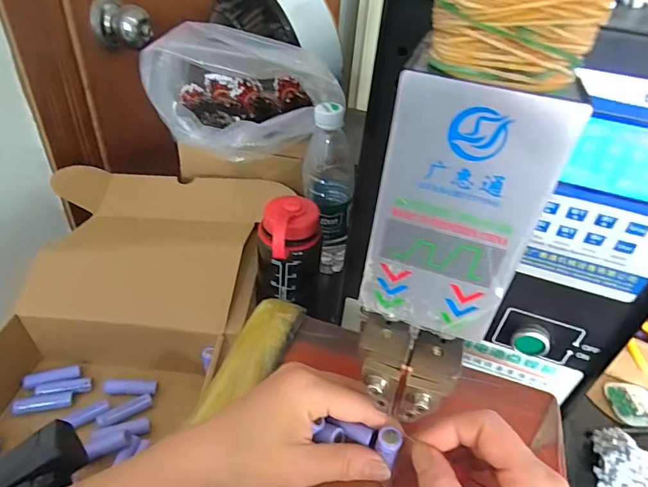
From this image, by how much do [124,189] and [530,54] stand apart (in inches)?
22.14

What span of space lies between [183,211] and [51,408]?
0.326 meters

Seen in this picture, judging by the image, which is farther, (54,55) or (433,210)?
(54,55)

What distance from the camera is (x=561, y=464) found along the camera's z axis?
11.95 inches

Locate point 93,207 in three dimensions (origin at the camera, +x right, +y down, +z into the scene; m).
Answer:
(-0.296, -0.046, 0.560)

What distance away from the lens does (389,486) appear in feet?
0.929

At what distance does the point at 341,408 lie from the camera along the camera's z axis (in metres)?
0.258

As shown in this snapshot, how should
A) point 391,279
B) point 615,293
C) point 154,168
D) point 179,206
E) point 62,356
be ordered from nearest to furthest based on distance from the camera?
point 391,279
point 615,293
point 62,356
point 179,206
point 154,168

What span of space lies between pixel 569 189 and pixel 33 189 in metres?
0.682

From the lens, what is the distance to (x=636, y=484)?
0.390 m

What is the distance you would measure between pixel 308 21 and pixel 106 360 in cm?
61.4

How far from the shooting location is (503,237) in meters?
0.189

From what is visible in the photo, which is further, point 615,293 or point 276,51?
point 276,51

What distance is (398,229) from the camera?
0.205m

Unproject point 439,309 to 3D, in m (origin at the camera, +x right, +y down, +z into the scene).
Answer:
(0.059, 0.034, 0.225)

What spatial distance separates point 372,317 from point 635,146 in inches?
7.47

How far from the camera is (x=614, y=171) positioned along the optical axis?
275 mm

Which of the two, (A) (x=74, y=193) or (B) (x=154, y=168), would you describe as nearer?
(A) (x=74, y=193)

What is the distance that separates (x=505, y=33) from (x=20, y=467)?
13.32 inches

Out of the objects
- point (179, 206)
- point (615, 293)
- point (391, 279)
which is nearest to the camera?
point (391, 279)

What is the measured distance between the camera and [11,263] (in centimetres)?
62.0

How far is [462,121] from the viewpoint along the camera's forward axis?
0.167 m

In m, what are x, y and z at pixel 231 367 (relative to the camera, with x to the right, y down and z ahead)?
(-0.071, 0.095, 0.335)
